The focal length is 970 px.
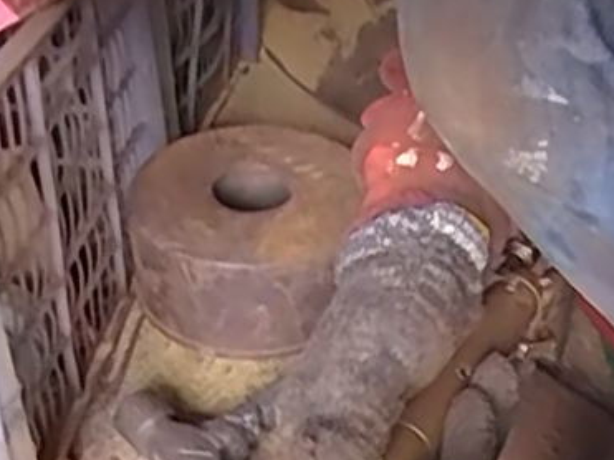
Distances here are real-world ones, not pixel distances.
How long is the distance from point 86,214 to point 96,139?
45 mm

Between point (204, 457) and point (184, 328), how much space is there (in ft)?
0.361

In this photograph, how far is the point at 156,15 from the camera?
2.208 ft

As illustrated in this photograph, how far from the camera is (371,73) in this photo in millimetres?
929

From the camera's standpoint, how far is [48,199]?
1.664ft

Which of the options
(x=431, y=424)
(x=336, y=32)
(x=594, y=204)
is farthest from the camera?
(x=336, y=32)

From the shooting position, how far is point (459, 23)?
0.264 m

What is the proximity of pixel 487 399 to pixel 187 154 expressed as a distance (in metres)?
0.350

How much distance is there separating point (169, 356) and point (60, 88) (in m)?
0.201

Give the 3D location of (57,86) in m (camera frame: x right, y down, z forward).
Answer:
(-0.128, -0.074, 0.505)

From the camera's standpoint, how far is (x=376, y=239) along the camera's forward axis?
0.404 meters

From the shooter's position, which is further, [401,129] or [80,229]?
[80,229]

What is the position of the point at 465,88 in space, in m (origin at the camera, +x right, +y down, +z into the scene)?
(0.045, -0.040, 0.271)

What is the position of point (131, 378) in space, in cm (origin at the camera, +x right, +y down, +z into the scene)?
(-11.0, 9.3, 61.7)

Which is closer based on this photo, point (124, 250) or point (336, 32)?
point (124, 250)

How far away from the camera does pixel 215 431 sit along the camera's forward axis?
55.0cm

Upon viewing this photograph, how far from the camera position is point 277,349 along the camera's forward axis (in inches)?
24.30

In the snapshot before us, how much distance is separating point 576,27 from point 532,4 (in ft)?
0.044

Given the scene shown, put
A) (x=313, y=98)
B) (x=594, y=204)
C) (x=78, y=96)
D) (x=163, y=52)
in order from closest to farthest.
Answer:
(x=594, y=204) → (x=78, y=96) → (x=163, y=52) → (x=313, y=98)

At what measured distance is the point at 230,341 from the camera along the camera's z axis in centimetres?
61.4

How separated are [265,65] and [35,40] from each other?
525mm

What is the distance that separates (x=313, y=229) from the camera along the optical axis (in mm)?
607

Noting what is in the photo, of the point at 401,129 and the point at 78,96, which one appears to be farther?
the point at 78,96
